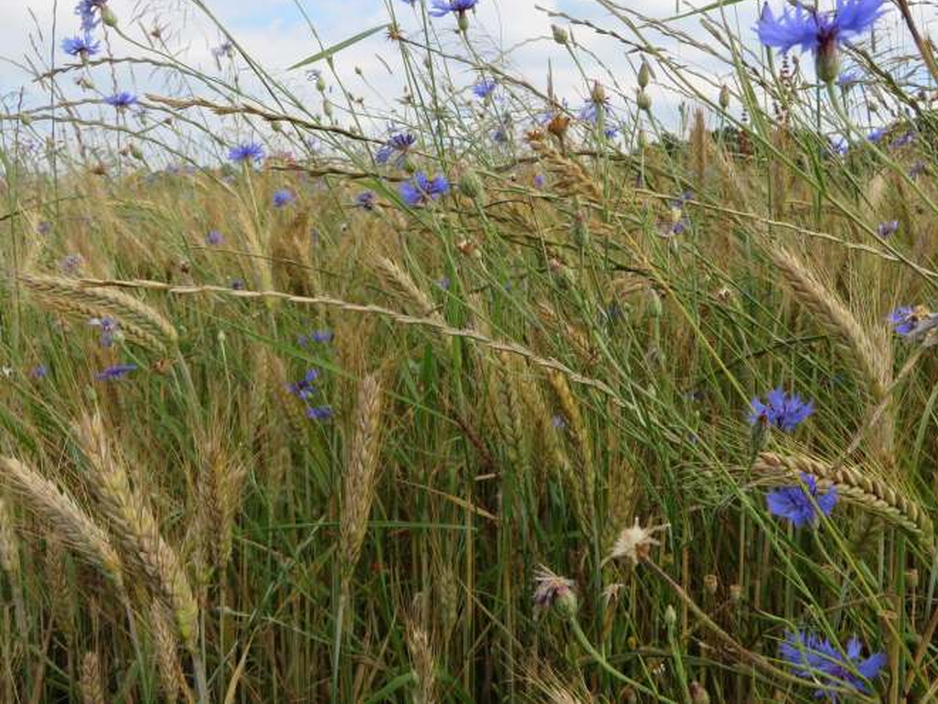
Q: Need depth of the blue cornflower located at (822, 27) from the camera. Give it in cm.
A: 44.4 cm.
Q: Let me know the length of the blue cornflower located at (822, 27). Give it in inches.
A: 1.6 in.
